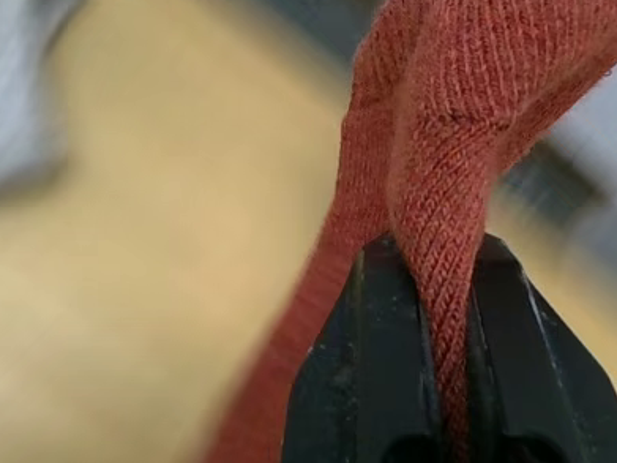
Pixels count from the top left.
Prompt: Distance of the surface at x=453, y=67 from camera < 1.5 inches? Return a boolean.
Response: false

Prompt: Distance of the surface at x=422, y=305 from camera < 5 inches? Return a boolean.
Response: true

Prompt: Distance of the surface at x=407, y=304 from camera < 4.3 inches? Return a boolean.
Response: true

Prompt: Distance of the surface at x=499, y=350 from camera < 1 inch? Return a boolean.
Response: false

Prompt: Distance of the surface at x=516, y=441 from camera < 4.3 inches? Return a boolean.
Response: true

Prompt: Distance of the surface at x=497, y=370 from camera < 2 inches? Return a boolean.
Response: false

